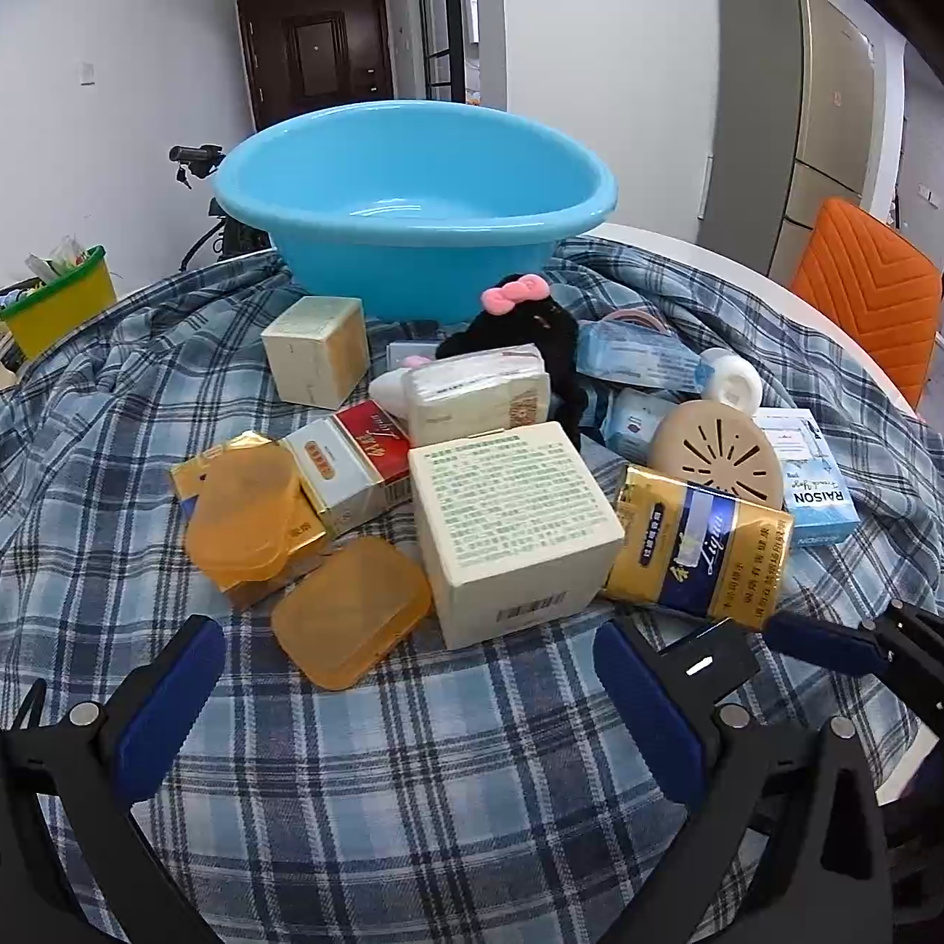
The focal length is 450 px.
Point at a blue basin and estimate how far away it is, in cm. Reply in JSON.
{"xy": [404, 208], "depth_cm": 39.6}
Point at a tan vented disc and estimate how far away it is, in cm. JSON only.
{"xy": [706, 444], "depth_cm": 18.3}
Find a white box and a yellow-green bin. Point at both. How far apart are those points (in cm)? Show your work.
White box: at (521, 536), depth ≈ 13.0 cm
Yellow-green bin: at (77, 296), depth ≈ 34.2 cm
Gap across the image ≈ 44.4 cm
Depth gap = 34.2 - 13.0 = 21.2 cm
Straight-line distance = sqrt(gap across the image^2 + depth gap^2) = sqrt(44.4^2 + 21.2^2) = 49.2 cm
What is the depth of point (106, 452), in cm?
22.1
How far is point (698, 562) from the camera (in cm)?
14.8
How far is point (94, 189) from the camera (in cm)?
76.3
